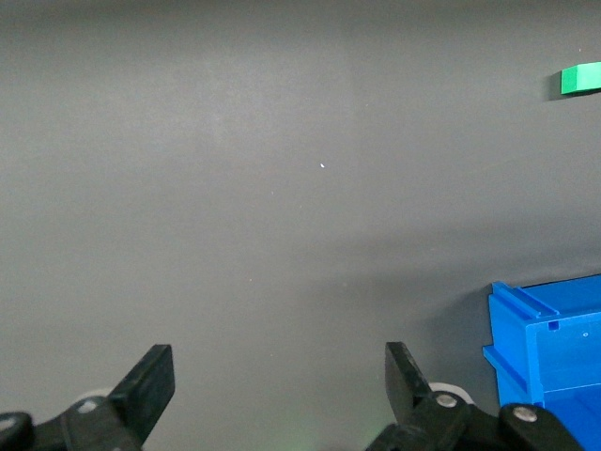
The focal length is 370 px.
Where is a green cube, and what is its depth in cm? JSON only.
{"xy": [583, 77], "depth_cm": 51.6}
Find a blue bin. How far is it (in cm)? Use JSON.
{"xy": [554, 348], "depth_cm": 62.8}
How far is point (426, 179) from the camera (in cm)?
58.0
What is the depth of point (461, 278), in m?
0.613
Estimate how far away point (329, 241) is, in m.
0.604
